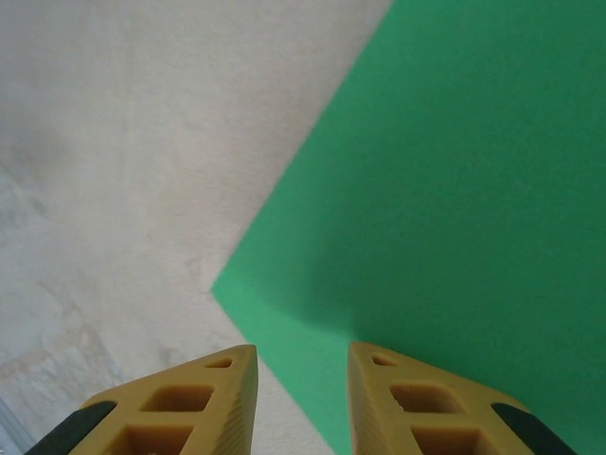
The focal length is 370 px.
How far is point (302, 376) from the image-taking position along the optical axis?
119 millimetres

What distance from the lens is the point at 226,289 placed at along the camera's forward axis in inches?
5.19

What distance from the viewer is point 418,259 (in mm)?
87

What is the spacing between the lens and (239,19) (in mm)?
99

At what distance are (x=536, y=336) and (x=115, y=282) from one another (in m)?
0.18

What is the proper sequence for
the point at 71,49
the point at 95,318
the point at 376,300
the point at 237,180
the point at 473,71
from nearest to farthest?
the point at 473,71 < the point at 376,300 < the point at 237,180 < the point at 71,49 < the point at 95,318

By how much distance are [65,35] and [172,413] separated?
0.519 ft

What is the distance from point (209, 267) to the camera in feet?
0.45

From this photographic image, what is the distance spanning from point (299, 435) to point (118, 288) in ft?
0.37

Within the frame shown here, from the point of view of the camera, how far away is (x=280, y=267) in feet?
0.37

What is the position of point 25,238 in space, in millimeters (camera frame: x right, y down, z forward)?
(-184, 9, 246)

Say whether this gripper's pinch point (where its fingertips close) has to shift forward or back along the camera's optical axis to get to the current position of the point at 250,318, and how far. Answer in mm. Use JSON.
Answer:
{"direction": "forward", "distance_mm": 33}

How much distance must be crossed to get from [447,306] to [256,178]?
6.3 cm

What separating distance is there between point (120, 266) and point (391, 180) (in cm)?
14.4

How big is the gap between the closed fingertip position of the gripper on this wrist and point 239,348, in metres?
0.02

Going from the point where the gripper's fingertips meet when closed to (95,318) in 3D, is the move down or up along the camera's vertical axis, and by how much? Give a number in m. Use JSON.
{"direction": "down", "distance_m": 0.020}

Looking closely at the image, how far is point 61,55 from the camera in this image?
0.514 feet

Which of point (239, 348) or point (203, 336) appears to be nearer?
point (239, 348)

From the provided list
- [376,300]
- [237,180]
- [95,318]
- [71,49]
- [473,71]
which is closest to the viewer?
[473,71]

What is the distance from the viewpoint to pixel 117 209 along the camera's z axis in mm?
164

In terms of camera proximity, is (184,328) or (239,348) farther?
(184,328)

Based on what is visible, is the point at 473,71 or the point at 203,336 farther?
the point at 203,336

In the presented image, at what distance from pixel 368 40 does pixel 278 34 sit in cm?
2.5

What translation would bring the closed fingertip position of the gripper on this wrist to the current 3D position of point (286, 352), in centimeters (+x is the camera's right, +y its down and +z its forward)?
(-0.5, 0.7, 2.7)

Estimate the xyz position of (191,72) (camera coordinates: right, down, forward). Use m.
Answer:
(-0.034, -0.047, 0.115)

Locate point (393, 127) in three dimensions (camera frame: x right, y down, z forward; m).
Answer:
(0.021, -0.022, 0.082)

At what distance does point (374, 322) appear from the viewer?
0.317ft
